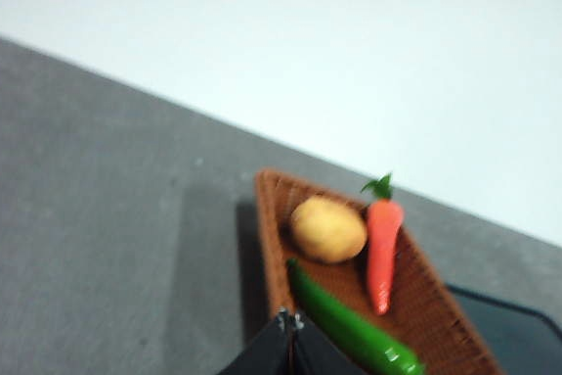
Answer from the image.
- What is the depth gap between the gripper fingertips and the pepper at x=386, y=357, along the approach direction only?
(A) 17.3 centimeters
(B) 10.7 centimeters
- A
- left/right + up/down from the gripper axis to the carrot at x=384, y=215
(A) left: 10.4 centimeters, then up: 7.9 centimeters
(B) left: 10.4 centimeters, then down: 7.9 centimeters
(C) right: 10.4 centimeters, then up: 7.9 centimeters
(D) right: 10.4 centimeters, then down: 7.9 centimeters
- D
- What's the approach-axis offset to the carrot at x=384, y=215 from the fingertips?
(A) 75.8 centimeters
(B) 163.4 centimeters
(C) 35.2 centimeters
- C
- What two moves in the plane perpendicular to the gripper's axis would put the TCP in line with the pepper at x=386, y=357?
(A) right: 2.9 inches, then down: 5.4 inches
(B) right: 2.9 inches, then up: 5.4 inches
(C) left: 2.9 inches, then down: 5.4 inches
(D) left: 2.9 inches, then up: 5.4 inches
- A
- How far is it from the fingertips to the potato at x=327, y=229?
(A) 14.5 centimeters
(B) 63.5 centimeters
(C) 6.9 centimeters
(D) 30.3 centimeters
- D
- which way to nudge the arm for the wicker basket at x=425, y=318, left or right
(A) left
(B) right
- B
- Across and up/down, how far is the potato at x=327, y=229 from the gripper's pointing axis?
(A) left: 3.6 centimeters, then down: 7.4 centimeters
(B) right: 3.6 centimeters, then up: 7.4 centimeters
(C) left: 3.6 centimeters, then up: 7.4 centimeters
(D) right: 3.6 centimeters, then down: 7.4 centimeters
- D
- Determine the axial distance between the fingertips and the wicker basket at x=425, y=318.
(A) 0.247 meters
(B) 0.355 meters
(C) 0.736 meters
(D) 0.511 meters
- A
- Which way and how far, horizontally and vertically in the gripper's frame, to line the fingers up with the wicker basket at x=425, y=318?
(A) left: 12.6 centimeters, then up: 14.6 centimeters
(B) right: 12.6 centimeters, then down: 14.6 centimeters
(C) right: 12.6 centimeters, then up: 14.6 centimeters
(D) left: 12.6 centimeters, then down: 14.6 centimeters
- B
